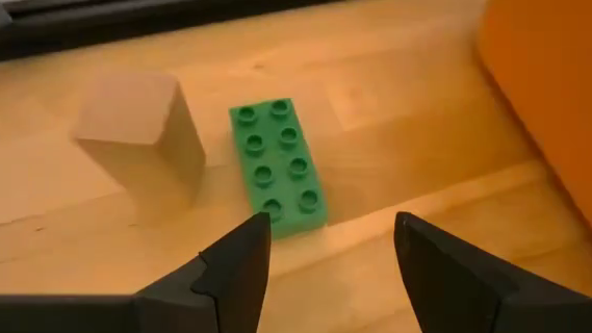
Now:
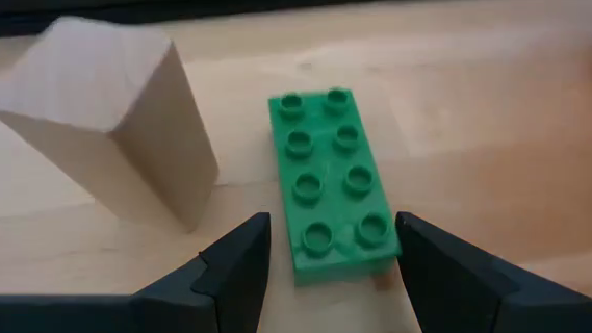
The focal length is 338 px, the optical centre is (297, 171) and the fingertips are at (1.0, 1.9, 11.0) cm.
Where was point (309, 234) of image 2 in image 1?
[266, 207]
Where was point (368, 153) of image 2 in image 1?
[305, 146]
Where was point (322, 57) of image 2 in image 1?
[270, 58]
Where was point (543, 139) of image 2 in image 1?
[434, 109]
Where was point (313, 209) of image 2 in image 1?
[267, 190]
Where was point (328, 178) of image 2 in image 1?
[276, 167]
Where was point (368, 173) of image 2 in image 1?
[304, 162]
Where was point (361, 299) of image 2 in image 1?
[304, 246]
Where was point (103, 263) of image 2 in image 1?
[132, 236]
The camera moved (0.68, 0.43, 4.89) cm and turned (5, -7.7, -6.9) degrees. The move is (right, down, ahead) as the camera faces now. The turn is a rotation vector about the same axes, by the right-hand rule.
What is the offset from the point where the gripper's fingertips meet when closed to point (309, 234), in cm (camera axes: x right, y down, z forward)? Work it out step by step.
In image 1: (266, 207)
Lens distortion: too large to triangulate
Estimated depth ≈ 9.5 cm
Right of the camera = (x - centre x) × depth / focal length = (309 - 297) × 9.5 / 338 = 0.3 cm
Down from the camera = (y - centre y) × depth / focal length = (234 - 171) × 9.5 / 338 = 1.8 cm
From the fingertips = (right, down, depth) - fingertips = (0.3, 1.8, 9.5) - (1.0, 1.9, 11.0) = (-0.7, -0.1, -1.5) cm
Between the fingers? yes
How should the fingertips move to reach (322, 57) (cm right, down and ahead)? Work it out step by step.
In image 1: (270, 58)
Lens distortion: small
Corrected for the turn = (270, 58) rotated by (-5, 7.7, 6.9) degrees = (327, 90)
Shift in y = 90 - 57 = 33 px
Pixels from centre = 90 - 171 = -81 px
Depth = (focal length × move down - pixels from centre × move ahead) / shift = (338 × 0.43 - (-81) × 4.89) / 33 = (145.34 - (-396.09)) / 33 = 541.43 / 33 = 16.4 cm
Right of the camera = (x - centre x) × depth / focal length = (322 - 297) × 16.4 / 338 = 1.2 cm
Down from the camera = (y - centre y) × depth / focal length = (57 - 171) × 16.4 / 338 = -5.5 cm
From the fingertips = (right, down, depth) - fingertips = (1.2, -5.5, 16.4) - (1.0, 1.9, 11.0) = (0.2, -7.4, 5.4) cm
Between the fingers? no
